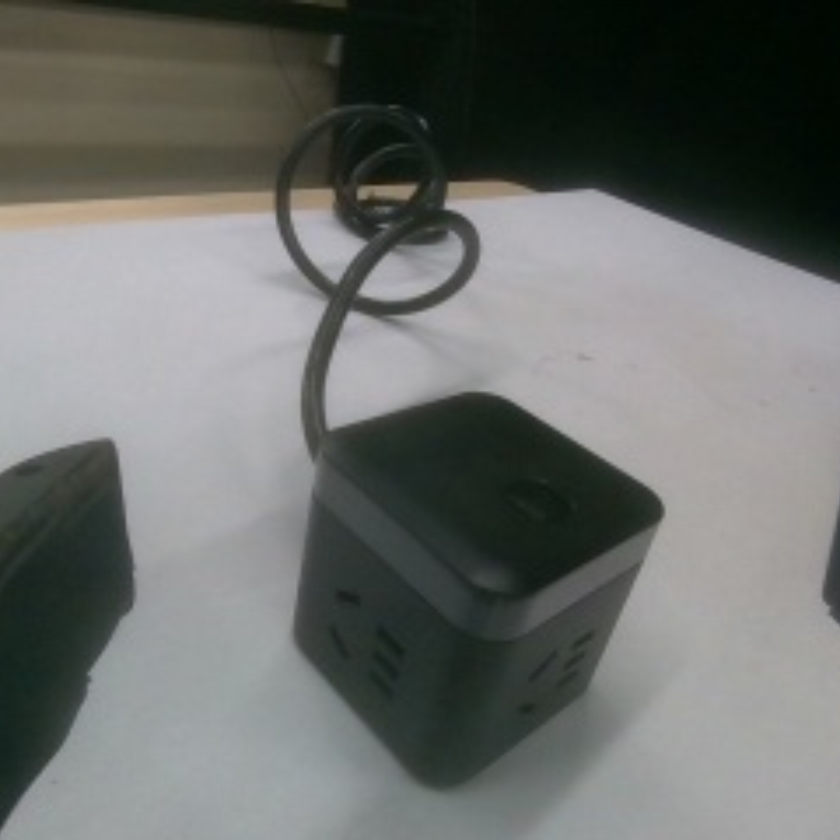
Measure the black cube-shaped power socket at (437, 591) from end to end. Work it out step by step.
Physical size ≈ 7.7 cm
Edges: (361, 712), (542, 425)
Apparent size = √((542 - 361)² + (712 - 425)²) = 339 px
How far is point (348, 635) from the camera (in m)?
0.166
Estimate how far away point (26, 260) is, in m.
0.347
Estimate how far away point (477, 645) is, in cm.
13.8
